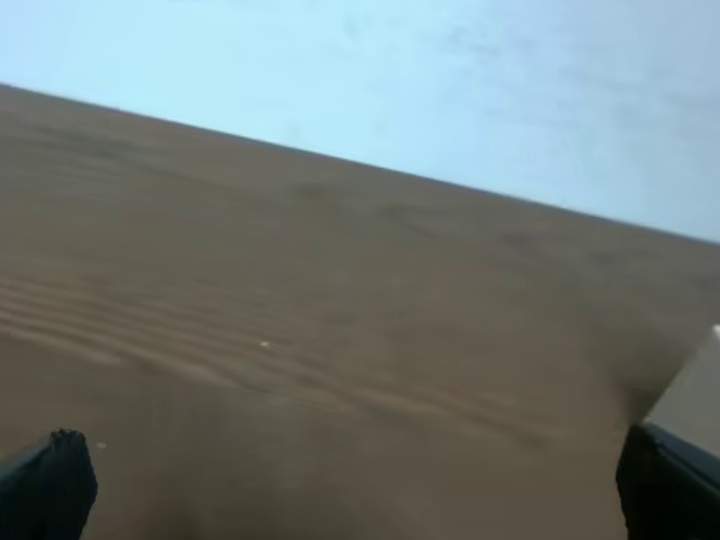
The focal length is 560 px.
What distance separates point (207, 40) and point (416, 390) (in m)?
0.414

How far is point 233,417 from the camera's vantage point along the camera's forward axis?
29.4 cm

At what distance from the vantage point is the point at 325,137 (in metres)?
0.599

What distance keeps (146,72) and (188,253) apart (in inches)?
10.83

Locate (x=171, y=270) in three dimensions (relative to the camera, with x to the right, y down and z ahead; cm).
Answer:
(-13.2, 0.0, 38.5)

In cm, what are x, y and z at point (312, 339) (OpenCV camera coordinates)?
(-3.1, 4.4, 35.9)

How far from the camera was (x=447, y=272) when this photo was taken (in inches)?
18.29

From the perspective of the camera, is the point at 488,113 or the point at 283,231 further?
the point at 488,113

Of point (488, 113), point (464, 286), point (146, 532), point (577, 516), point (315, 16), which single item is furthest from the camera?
point (488, 113)

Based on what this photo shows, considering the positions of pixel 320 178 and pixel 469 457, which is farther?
pixel 320 178

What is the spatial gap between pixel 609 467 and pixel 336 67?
0.430 metres

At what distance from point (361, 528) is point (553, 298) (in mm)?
281

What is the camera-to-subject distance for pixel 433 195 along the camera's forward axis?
1.918 feet

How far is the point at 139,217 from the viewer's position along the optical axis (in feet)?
1.403

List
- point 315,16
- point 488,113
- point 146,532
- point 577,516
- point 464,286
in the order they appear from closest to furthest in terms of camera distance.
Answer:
point 146,532 → point 577,516 → point 464,286 → point 315,16 → point 488,113

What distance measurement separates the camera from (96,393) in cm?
28.6

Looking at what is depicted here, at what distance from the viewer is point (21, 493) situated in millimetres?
75

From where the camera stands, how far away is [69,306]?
1.089 feet

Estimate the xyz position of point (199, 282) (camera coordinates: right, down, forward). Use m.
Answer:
(-0.111, 0.009, 0.381)

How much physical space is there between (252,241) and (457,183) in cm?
27.7

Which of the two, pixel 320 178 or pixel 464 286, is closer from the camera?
pixel 464 286

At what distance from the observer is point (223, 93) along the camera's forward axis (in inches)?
22.79

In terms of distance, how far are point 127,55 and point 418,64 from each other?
300mm
